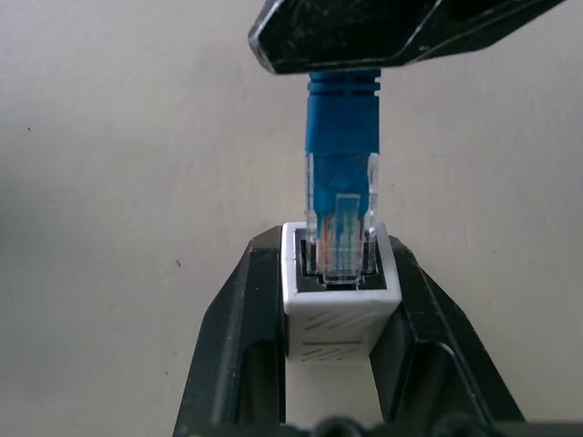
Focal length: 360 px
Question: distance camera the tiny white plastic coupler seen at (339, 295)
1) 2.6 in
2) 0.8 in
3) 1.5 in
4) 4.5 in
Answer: 1) 2.6 in

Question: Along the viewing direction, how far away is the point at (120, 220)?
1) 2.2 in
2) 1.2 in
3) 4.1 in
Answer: 3) 4.1 in

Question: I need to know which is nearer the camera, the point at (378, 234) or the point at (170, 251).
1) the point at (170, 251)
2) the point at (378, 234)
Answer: 2) the point at (378, 234)

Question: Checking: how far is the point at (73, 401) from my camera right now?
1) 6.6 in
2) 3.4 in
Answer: 2) 3.4 in

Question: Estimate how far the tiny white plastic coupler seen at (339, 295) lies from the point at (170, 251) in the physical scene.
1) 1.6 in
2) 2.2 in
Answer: 2) 2.2 in

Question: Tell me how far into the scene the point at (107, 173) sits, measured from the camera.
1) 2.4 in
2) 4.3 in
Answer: 2) 4.3 in

